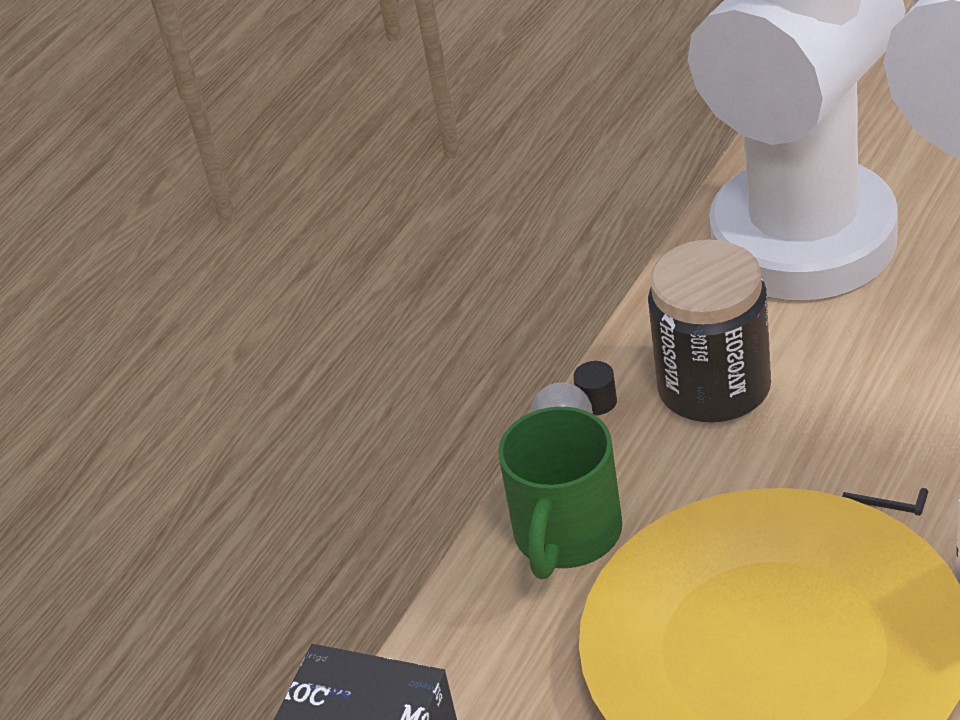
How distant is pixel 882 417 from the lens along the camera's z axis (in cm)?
131.9

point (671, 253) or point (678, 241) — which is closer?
point (671, 253)

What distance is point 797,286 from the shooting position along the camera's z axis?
1.40 meters

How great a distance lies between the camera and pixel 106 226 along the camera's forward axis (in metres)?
3.15

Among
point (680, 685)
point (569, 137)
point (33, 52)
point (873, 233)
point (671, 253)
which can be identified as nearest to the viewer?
point (680, 685)

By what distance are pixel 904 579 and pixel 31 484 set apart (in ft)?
5.81

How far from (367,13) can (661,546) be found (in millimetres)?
2407

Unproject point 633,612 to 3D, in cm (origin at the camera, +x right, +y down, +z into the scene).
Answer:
(9.6, 15.8, 121.1)

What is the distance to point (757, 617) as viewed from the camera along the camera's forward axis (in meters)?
1.20

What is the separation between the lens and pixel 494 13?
11.317 ft

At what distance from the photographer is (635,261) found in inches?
114.09

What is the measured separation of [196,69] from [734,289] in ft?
7.63

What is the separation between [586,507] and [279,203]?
1.97 metres

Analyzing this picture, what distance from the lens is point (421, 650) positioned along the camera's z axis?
48.29 inches

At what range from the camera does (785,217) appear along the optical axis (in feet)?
4.59

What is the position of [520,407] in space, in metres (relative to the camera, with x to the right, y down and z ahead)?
(0.056, 0.066, 2.702)

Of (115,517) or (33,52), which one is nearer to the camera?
(115,517)

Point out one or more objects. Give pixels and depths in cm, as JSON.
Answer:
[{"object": "cap", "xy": [597, 385], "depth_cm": 134.3}, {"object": "jar", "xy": [710, 331], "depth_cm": 127.5}]
